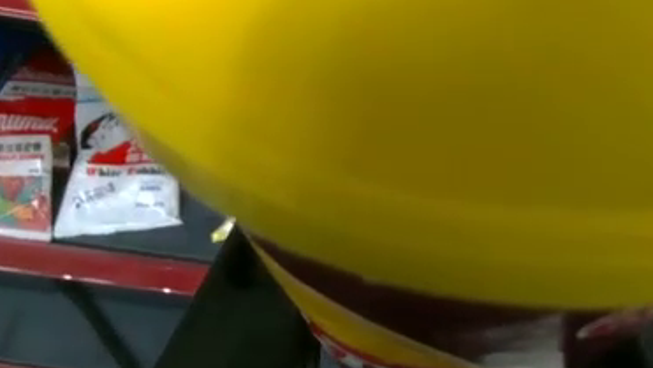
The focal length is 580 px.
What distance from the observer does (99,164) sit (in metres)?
0.703

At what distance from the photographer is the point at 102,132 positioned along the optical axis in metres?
0.714

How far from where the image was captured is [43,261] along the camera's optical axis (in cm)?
70.5

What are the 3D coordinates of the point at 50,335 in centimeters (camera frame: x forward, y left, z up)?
(104.9, 46.1, -25.3)

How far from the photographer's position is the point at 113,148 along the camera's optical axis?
70.8 cm

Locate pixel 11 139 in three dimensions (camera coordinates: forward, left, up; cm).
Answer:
(71.1, 36.4, 5.3)

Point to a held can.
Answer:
(497, 50)

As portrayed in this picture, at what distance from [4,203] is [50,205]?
0.160ft

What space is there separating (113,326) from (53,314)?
0.347 ft

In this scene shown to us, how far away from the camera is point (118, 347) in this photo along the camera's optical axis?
40.78 inches

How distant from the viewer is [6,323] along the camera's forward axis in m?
1.058

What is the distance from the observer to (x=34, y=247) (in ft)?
2.284

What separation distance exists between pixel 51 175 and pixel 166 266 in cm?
17.5

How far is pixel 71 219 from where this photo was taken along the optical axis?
0.695 m
